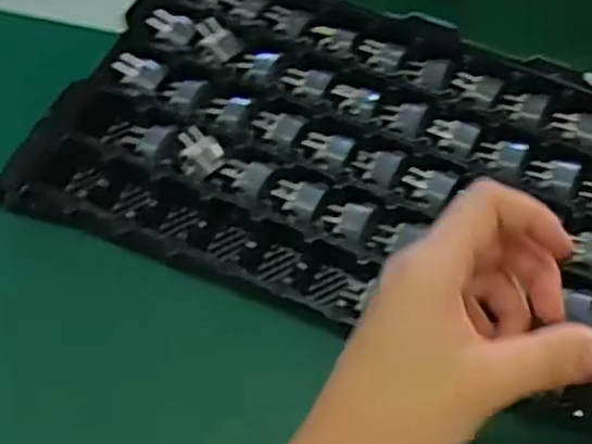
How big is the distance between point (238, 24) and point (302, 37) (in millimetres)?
42

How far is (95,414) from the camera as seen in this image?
24.45 inches

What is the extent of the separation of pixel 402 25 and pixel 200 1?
13.1 centimetres

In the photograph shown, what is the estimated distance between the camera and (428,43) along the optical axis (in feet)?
1.582

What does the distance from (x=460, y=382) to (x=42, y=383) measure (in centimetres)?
41.1

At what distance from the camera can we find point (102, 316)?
25.08 inches

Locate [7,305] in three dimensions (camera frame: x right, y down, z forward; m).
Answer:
(-0.204, 0.061, 0.595)

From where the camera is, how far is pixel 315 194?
0.449 m

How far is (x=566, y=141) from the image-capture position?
0.436m

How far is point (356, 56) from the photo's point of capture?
0.487 m

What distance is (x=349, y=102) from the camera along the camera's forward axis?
0.472 m

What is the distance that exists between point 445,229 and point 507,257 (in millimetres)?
40

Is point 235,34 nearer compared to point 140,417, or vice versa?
point 235,34

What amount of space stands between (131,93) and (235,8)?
0.089 metres

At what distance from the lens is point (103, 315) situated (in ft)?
2.093

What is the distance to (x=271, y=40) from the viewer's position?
0.504m

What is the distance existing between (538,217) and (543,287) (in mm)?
36

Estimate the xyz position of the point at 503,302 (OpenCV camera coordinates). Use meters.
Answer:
(0.093, 0.036, 0.335)

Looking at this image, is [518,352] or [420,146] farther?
[420,146]

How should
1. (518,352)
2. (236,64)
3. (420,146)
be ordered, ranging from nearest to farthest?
(518,352) → (420,146) → (236,64)

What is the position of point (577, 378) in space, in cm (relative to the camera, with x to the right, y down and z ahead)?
(10.1, 5.6, 26.3)

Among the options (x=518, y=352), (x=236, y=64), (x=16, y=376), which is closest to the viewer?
(x=518, y=352)
